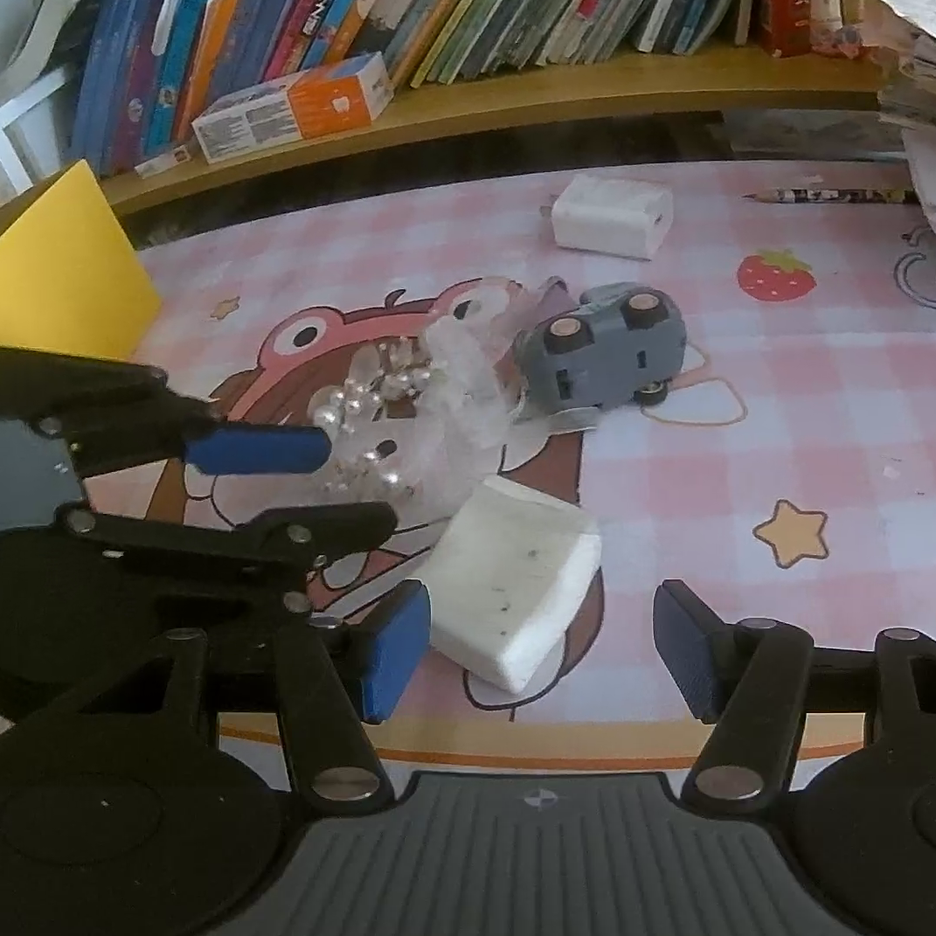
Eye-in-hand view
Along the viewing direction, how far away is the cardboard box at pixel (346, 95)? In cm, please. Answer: 39.0 centimetres
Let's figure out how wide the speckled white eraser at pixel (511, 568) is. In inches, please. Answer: 1.8 inches
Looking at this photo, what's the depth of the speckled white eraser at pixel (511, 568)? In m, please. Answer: 0.183 metres
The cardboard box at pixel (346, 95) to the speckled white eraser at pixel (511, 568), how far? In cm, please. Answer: 36.2 centimetres
